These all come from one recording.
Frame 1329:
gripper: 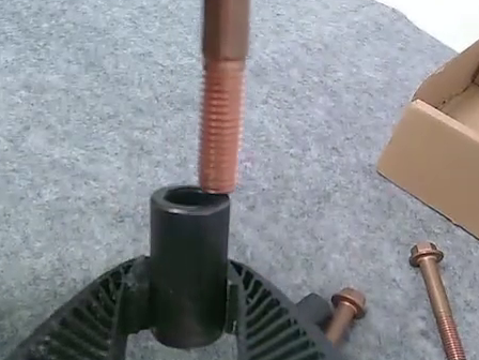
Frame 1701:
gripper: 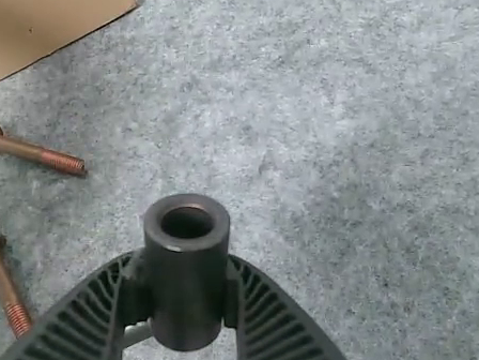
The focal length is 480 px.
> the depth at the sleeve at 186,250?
9.6 cm
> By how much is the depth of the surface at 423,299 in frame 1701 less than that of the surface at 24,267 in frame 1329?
5.6 cm
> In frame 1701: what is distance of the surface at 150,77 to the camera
29.5 cm
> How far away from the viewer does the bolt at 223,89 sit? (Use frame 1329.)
11.3 cm
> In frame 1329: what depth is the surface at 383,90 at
44.7 cm
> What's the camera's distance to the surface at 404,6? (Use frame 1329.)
54.7 cm
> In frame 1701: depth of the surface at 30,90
30.9 cm
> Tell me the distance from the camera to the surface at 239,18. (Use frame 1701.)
30.1 cm
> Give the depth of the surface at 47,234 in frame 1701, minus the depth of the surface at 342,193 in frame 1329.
-9.1 cm
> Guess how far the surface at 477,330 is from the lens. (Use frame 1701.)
20.6 cm
